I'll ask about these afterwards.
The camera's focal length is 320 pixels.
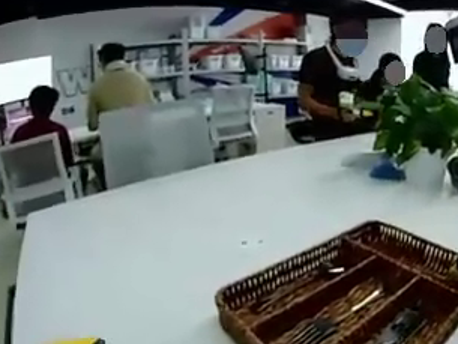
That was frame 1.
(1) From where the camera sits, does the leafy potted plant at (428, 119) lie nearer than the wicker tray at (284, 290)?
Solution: no
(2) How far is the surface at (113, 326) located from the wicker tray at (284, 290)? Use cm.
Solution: 27.2 cm
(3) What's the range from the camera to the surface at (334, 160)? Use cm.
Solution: 114.1 cm
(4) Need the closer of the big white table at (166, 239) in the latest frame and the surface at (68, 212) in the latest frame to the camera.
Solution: the big white table at (166, 239) in the latest frame
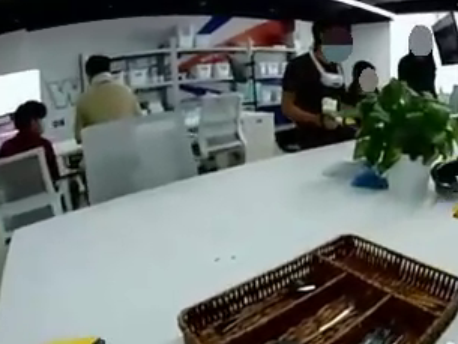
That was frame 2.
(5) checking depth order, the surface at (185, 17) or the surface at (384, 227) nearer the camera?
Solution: the surface at (384, 227)
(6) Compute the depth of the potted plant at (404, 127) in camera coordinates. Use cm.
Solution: 71.9 cm
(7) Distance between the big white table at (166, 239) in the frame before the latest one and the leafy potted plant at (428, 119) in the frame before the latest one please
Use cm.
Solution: 71.9 cm
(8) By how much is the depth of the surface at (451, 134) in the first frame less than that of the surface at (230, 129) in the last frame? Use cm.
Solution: 225.0 cm
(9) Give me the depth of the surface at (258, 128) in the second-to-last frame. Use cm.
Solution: 305.4 cm
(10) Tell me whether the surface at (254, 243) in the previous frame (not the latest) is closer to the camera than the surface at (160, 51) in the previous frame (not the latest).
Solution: yes
